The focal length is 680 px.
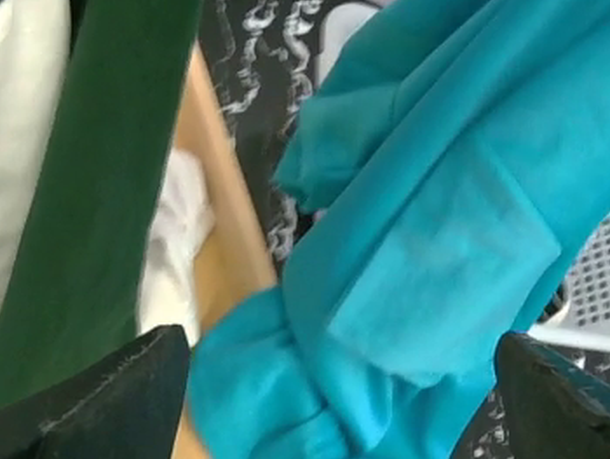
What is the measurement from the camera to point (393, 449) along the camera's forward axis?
1.544 ft

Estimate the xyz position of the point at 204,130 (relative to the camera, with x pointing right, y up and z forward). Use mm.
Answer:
(-74, 73, 514)

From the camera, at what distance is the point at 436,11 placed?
30.8cm

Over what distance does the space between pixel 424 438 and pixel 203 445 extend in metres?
0.155

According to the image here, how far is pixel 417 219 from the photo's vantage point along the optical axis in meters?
0.313

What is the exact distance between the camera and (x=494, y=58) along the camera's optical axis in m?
0.266

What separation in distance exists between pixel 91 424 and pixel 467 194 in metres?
0.227

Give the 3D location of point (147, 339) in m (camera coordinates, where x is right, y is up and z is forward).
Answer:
(-0.030, -0.021, 0.132)

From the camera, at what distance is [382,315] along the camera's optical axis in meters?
0.345

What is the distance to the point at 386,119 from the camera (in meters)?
0.325

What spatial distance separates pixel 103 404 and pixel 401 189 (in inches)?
8.95

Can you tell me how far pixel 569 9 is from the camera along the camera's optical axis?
25.4cm

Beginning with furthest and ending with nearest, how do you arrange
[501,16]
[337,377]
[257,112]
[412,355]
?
[257,112], [337,377], [412,355], [501,16]

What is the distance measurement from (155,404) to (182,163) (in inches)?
15.04

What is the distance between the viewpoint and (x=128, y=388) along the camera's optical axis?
11.1 cm

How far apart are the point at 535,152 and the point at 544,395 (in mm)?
180

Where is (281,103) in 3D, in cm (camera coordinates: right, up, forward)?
(-2.0, 11.2, 61.9)

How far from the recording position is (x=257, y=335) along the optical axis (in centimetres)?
46.7

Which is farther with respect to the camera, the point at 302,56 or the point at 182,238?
the point at 302,56

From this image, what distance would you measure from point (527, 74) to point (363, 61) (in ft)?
0.332

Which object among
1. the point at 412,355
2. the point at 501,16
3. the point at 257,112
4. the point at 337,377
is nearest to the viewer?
the point at 501,16

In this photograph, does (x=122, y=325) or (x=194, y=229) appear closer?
(x=122, y=325)

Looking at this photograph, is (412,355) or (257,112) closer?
(412,355)
